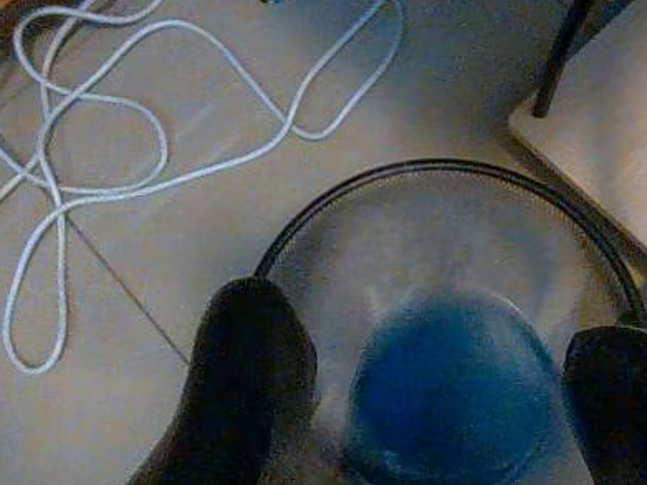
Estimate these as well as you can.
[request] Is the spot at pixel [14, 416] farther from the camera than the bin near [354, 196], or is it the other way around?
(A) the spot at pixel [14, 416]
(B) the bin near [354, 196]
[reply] (A) the spot at pixel [14, 416]
